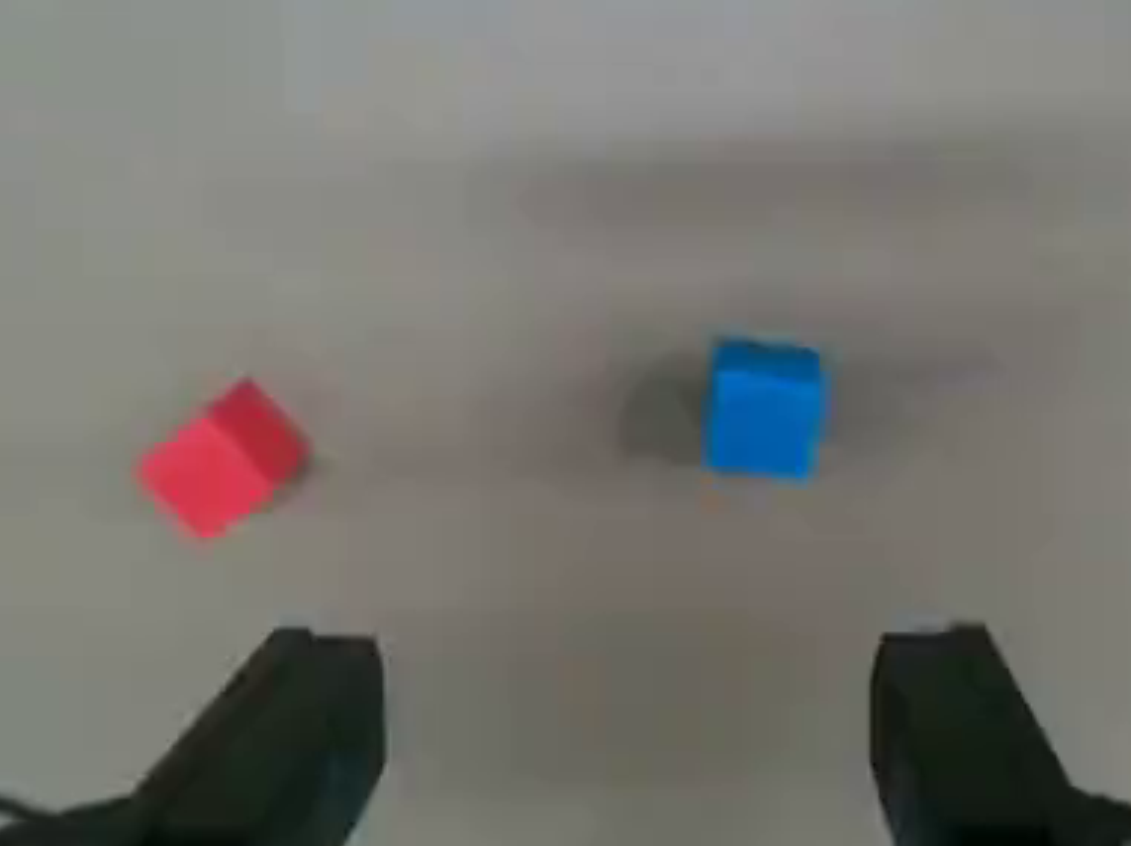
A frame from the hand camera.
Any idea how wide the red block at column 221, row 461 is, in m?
roughly 0.051 meters

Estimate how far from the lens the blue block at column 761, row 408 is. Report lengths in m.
Depth: 0.374 meters.

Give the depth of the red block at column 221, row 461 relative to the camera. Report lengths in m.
Depth: 0.375 meters.

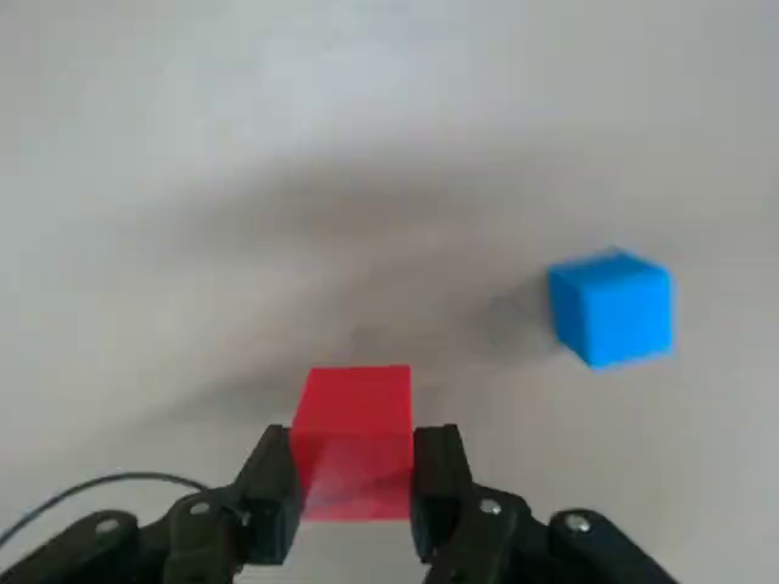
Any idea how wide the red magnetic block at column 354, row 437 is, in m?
roughly 0.031 meters

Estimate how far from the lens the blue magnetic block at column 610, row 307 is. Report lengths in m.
Depth: 0.181 meters.

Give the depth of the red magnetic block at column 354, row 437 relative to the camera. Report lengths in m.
Depth: 0.118 meters.

